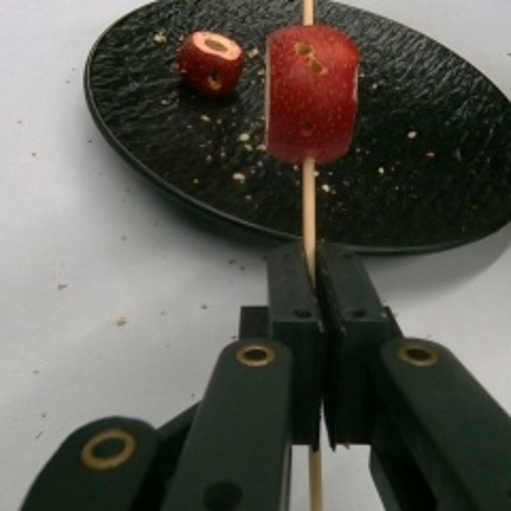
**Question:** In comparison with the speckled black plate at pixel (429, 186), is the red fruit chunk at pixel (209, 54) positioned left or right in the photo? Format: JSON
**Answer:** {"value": "left"}

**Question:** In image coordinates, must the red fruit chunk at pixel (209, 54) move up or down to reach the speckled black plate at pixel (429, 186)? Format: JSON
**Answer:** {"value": "down"}

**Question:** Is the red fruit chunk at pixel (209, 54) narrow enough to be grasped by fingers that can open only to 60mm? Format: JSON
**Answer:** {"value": true}

